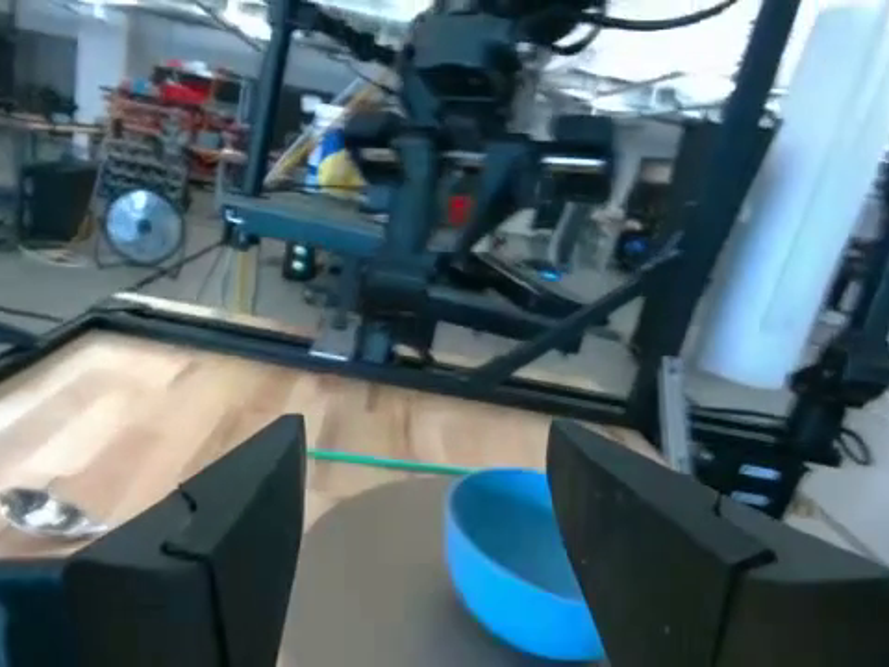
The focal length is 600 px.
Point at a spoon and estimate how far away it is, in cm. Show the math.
Location: (47, 517)
Opposite edges: (1, 507), (96, 520)
Size in the image = √((96 - 1)² + (520 - 507)²) = 96 px
Actual size ≈ 5.8 cm
Distance from the camera = focal length × actual size / size in the image = 600 × 5.8 / 96 = 36.2 cm
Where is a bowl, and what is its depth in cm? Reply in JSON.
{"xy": [488, 517], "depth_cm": 39.1}
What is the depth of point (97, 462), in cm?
40.6
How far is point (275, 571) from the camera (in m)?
0.084
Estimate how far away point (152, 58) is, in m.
3.713
